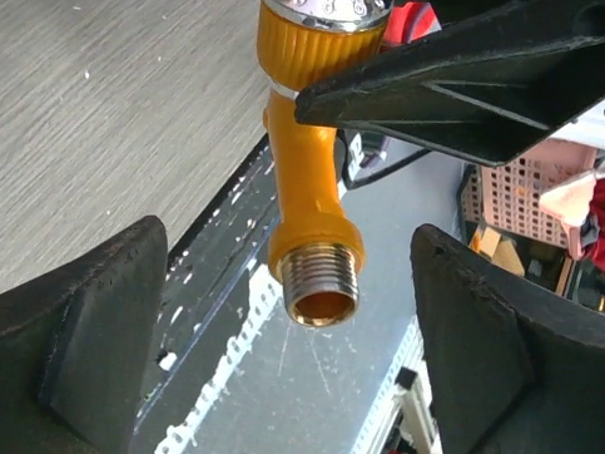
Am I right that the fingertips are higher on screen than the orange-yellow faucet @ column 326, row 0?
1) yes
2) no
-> 2
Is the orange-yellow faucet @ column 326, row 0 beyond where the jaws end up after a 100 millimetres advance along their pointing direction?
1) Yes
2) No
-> 2
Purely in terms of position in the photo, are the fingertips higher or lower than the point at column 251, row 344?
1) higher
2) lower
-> 1
